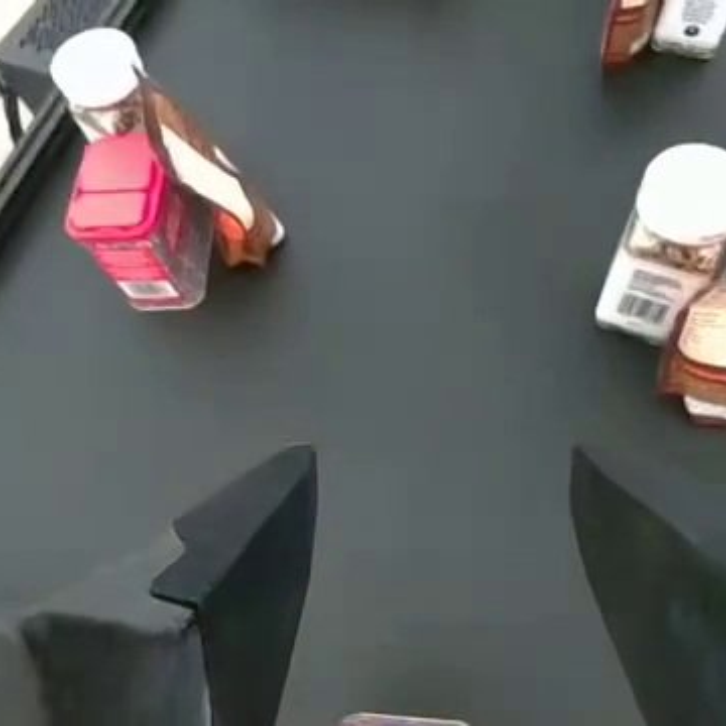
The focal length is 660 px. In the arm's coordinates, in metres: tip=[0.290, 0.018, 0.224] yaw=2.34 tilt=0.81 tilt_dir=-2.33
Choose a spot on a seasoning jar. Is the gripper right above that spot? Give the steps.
Seasoning jar: at (694, 198)
Where the gripper would land: (429, 622)
Offset right in the picture ≈ 0.116 m
Offset up in the picture ≈ 0.155 m
Picture right, in the arm's axes = (cos(yaw), sin(yaw)) = (cos(2.34), sin(2.34)) = (-0.696, 0.718)
Picture up, in the arm's axes = (-sin(yaw), cos(yaw)) = (-0.718, -0.696)
Move = offset right × picture right + offset up × picture up = 0.116 × (-0.696, 0.718) + 0.155 × (-0.718, -0.696) = (-0.192, -0.025) m
Target = tip + move = (0.290, 0.018) + (-0.192, -0.025) = (0.098, -0.007) m
Distance to move = √((-0.192)² + (-0.025)²) = 0.194 m
Lined up (within 0.02 m)? 0.194 ≥ 0.02, so no
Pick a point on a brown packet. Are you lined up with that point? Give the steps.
Brown packet: at (247, 238)
Where the gripper would land: (429, 622)
Offset right in the picture ≈ -0.096 m
Offset up in the picture ≈ 0.200 m
Picture right, in the arm's axes = (cos(yaw), sin(yaw)) = (cos(2.34), sin(2.34)) = (-0.696, 0.718)
Picture up, in the arm's axes = (-sin(yaw), cos(yaw)) = (-0.718, -0.696)
Move = offset right × picture right + offset up × picture up = -0.096 × (-0.696, 0.718) + 0.200 × (-0.718, -0.696) = (-0.077, -0.208) m
Target = tip + move = (0.290, 0.018) + (-0.077, -0.208) = (0.213, -0.190) m
Distance to move = √((-0.077)² + (-0.208)²) = 0.222 m
Lined up (within 0.02 m)? 0.222 ≥ 0.02, so no
